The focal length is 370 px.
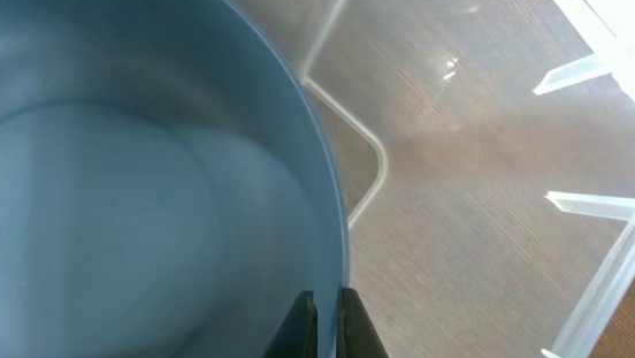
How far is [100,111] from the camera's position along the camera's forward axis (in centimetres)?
14.9

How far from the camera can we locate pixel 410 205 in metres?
0.22

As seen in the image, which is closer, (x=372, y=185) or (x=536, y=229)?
(x=372, y=185)

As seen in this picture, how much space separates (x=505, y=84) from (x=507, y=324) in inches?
6.07

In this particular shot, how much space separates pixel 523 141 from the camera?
24.4 centimetres

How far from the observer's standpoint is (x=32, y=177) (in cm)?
14.5

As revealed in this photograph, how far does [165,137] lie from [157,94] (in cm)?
1.7

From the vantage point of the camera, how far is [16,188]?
0.471ft

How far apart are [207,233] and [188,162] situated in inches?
1.17

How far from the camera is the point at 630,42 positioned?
25.1 centimetres

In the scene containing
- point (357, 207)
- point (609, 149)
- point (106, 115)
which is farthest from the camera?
point (609, 149)

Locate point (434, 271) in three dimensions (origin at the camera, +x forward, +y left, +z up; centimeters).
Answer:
(22.5, -7.0, -5.5)

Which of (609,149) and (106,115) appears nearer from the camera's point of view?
(106,115)

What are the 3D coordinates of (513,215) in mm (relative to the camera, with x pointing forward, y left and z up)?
(240, -127, -24)

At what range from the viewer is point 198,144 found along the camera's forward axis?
152mm

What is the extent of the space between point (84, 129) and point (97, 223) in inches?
1.50

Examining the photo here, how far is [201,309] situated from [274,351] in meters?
0.10

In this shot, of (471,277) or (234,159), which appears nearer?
(234,159)

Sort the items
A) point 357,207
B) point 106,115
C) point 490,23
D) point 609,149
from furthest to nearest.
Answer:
point 609,149, point 490,23, point 357,207, point 106,115

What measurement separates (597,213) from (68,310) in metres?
0.32

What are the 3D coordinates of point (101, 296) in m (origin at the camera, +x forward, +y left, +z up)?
(0.148, 0.085, -0.046)

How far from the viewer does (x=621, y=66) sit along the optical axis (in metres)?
0.26

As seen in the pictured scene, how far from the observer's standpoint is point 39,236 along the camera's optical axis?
0.14 metres
